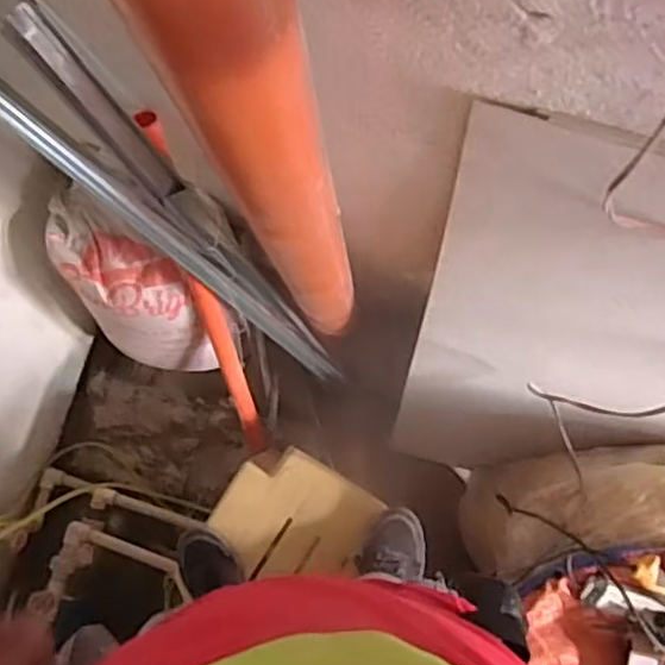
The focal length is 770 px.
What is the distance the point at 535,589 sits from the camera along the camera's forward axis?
1336mm

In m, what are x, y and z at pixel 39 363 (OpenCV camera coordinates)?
(-0.669, 0.077, 1.716)

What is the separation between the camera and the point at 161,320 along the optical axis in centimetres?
145.5

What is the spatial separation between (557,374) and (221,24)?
1.04 metres

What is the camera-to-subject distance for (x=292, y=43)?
1.686 feet

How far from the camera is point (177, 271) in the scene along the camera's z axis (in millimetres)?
1393

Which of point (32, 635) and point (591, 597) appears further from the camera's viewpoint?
point (591, 597)

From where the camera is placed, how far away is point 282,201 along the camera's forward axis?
80.1 centimetres

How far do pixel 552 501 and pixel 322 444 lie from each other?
2.368 feet

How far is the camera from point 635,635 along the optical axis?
1.30m

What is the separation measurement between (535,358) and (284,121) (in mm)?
869

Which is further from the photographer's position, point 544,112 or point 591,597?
point 591,597

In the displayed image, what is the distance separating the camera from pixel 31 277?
156.7 centimetres

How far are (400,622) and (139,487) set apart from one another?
1.61m

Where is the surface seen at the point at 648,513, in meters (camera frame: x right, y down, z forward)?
(0.529, 0.310, 1.294)

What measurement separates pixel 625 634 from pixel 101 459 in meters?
1.30

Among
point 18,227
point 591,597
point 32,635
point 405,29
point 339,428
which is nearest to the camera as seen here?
point 32,635

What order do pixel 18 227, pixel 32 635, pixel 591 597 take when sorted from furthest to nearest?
pixel 18 227 → pixel 591 597 → pixel 32 635

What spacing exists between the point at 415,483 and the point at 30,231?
108.8 centimetres

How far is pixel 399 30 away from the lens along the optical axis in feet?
2.21

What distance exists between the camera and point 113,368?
77.53 inches

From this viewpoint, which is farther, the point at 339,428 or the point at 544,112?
the point at 339,428

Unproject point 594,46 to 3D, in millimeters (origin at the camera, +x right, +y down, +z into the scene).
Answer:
(196, -212, 605)
